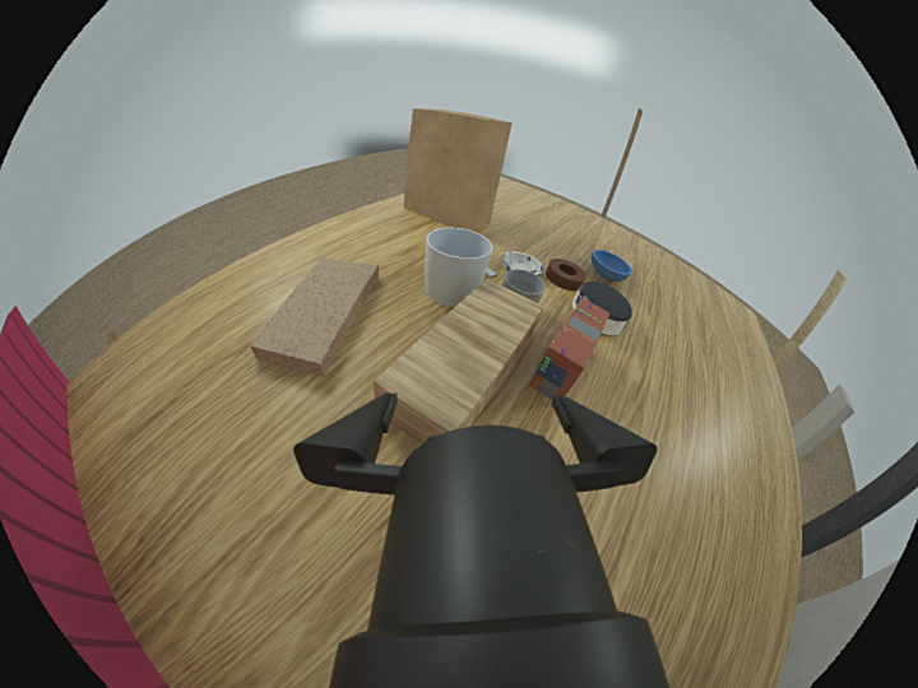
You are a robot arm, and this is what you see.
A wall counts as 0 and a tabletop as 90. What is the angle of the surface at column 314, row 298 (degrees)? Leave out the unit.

90

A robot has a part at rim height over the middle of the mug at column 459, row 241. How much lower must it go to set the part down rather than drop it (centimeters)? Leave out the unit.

6

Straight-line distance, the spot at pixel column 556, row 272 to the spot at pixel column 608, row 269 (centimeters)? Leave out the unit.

11

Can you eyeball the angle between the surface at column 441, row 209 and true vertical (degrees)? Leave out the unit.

0

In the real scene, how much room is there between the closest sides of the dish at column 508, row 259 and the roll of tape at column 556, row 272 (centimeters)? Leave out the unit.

1

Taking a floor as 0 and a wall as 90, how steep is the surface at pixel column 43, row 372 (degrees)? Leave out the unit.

90

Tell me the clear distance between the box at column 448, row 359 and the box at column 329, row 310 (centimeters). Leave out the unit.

6

